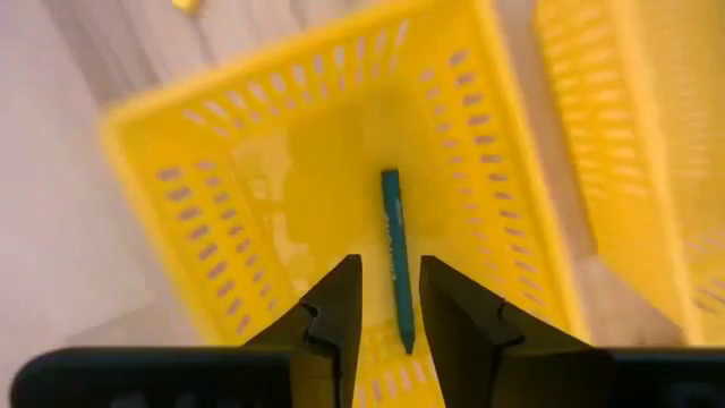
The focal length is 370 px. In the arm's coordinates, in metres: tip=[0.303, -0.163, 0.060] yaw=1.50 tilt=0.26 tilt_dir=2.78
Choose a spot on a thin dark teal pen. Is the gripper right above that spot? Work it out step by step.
Thin dark teal pen: at (395, 255)
Going straight down, the gripper lands at: (375, 234)
Error right in the picture ≈ 0.009 m
Error up in the picture ≈ -0.008 m
Picture right, in the arm's axes = (cos(yaw), sin(yaw)) = (cos(1.50), sin(1.50)) = (0.071, 0.997)
Picture up, in the arm's axes = (-sin(yaw), cos(yaw)) = (-0.997, 0.071)
Move = error right × picture right + error up × picture up = 0.009 × (0.071, 0.997) + (-0.008) × (-0.997, 0.071) = (0.009, 0.008) m
Goal = tip + move = (0.303, -0.163) + (0.009, 0.008) = (0.312, -0.155) m
Distance to move = √(0.009² + 0.008²) = 0.012 m
Lined up (within 0.02 m)? 0.012 < 0.02, so yes
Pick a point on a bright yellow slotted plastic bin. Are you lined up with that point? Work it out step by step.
Bright yellow slotted plastic bin: at (228, 228)
Going straight down, the gripper lands at: (375, 234)
Error right in the picture ≈ -0.058 m
Error up in the picture ≈ 0.007 m
Picture right, in the arm's axes = (cos(yaw), sin(yaw)) = (cos(1.50), sin(1.50)) = (0.071, 0.997)
Picture up, in the arm's axes = (-sin(yaw), cos(yaw)) = (-0.997, 0.071)
Move = error right × picture right + error up × picture up = -0.058 × (0.071, 0.997) + 0.007 × (-0.997, 0.071) = (-0.011, -0.057) m
Goal = tip + move = (0.303, -0.163) + (-0.011, -0.057) = (0.292, -0.220) m
Distance to move = √((-0.011)² + (-0.057)²) = 0.058 m
Lined up (within 0.02 m)? 0.058 ≥ 0.02, so no
